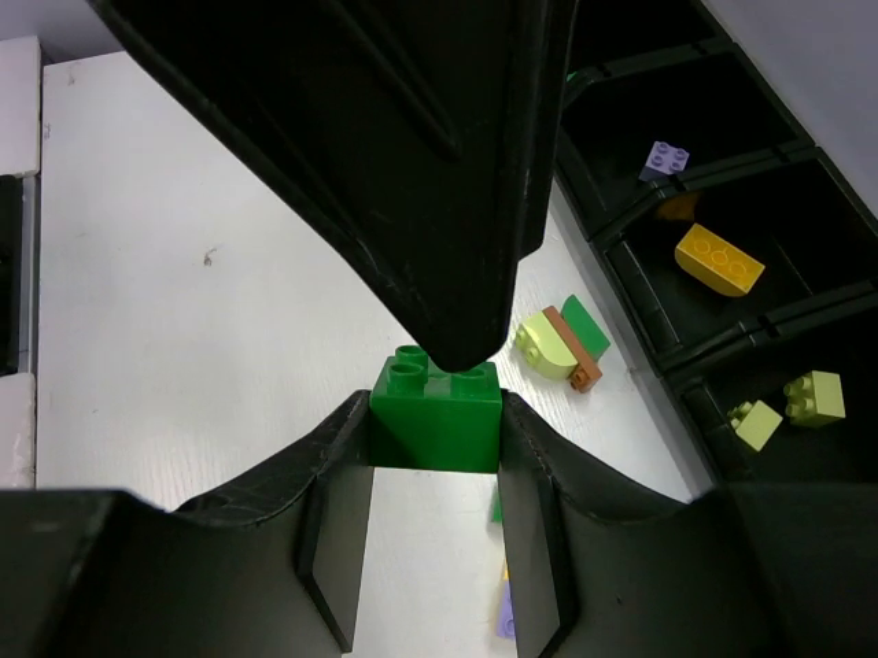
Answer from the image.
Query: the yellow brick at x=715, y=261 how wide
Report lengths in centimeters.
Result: 3.6
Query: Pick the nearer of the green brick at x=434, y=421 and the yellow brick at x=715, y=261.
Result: green brick
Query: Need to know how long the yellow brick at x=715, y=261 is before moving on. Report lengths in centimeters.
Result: 6.2
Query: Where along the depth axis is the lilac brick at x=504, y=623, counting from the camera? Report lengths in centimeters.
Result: 31.8
